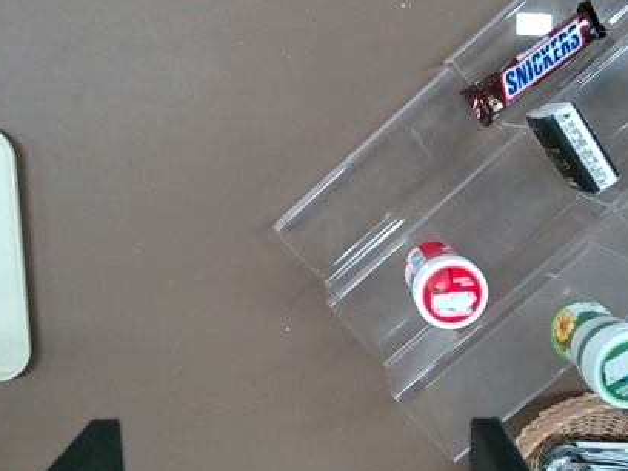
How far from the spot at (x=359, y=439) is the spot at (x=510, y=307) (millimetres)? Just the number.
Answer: 220
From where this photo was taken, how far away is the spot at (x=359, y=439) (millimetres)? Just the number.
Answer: 641
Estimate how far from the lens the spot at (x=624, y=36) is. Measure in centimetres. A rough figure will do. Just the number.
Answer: 54
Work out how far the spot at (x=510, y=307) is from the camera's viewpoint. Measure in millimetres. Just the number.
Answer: 538
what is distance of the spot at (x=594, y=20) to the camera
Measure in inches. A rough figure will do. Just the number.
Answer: 19
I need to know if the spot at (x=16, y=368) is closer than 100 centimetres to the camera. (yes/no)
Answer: Yes
